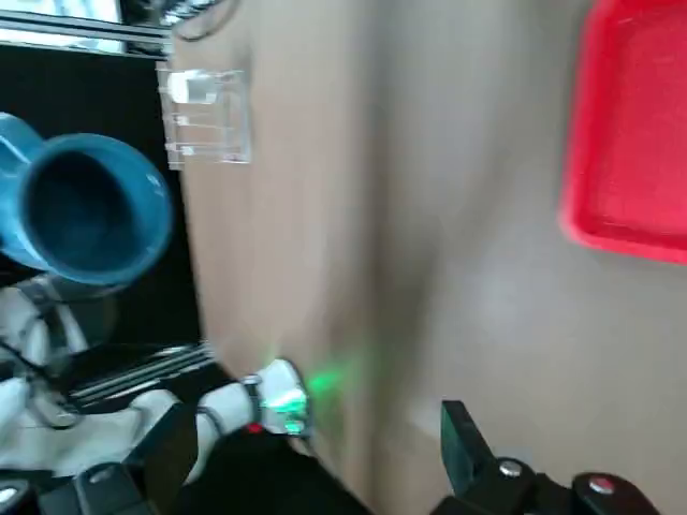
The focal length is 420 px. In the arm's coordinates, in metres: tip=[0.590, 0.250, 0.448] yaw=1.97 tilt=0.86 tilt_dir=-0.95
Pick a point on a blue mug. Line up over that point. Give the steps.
Blue mug: at (87, 204)
Spot straight below the gripper: (652, 231)
Gap right in the image: about -0.209 m
Gap up in the image: about 0.056 m
Image right, in the arm's axes = (cos(yaw), sin(yaw)) = (cos(1.97), sin(1.97)) = (-0.389, 0.921)
Image up, in the arm's axes = (-sin(yaw), cos(yaw)) = (-0.921, -0.389)
Move = gap right * image right + gap up * image up = -0.209 * (-0.389, 0.921) + 0.056 * (-0.921, -0.389) = (0.030, -0.214) m
Target = tip + move = (0.590, 0.250) + (0.030, -0.214) = (0.620, 0.036) m
Distance to move = sqrt(0.030^2 + (-0.214)^2) = 0.216 m
Lined up before moving (within 0.02 m)? 0.216 >= 0.02, so no
